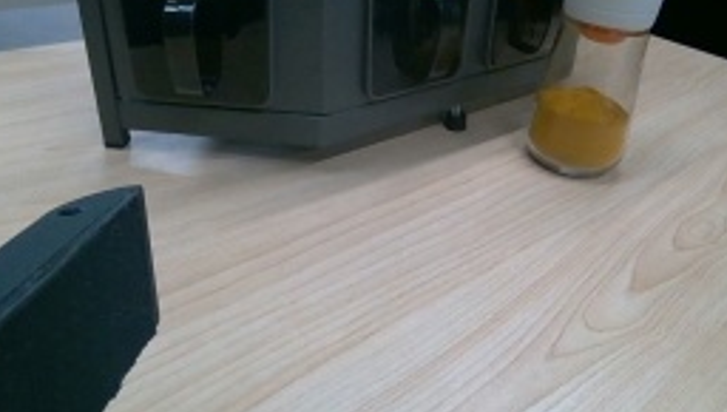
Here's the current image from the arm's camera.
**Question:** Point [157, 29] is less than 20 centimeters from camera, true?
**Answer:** nope

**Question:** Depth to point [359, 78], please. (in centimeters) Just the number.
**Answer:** 35.3

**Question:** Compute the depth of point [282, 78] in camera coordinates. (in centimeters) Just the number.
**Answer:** 33.9

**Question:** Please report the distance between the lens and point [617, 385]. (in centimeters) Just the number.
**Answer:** 24.6

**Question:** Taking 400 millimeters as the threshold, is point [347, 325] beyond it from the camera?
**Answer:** nope

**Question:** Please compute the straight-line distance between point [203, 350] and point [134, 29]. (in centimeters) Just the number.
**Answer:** 17.9

